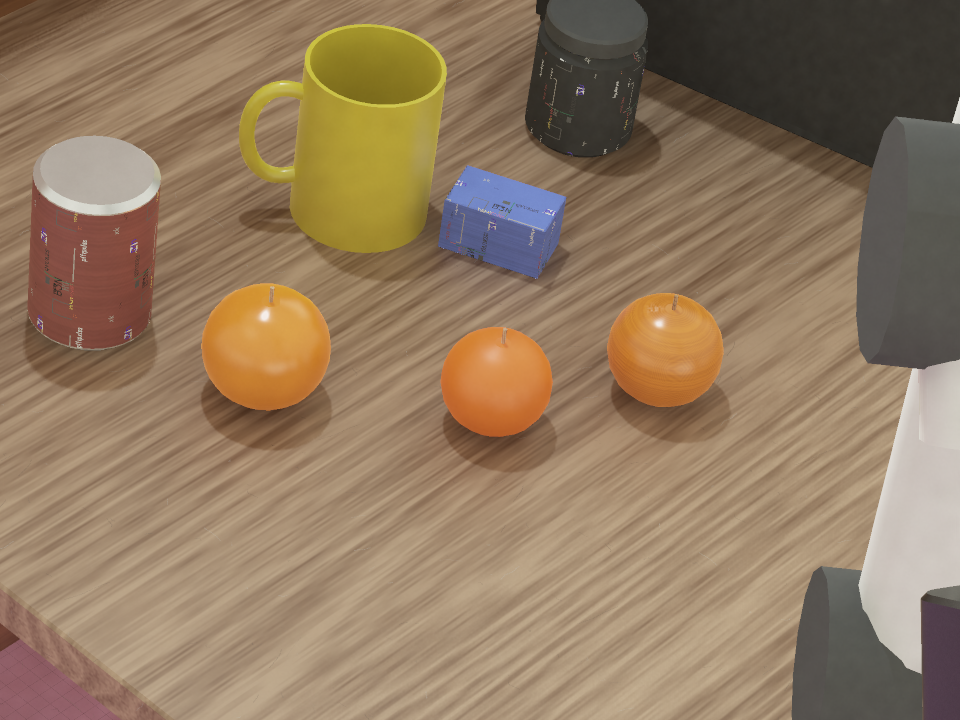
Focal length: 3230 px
Calculate the distance from the jar at x=587, y=75 to the mug at x=357, y=145. Answer in a sentence.
It's about 0.19 m.
Along the viewing direction, how far away is point x=192, y=454? Tell me briefly.
Maybe 1.86 m.
The box at x=501, y=221 closer than 3.1 m to the lens?
Yes.
In the actual world, the box at x=501, y=221 is how far from point x=652, y=381? Answer in a sentence.
They're about 0.17 m apart.
What's the z-distance of the can at x=93, y=242 from the camera? Tell me briefly.
Close to 1.86 m.
Depth reading at the mug at x=357, y=145? Tell me briefly.
1.97 m, roughly.
Say how far the can at x=93, y=242 is from point x=708, y=50. Answer in a sentence.
It comes to 0.50 m.
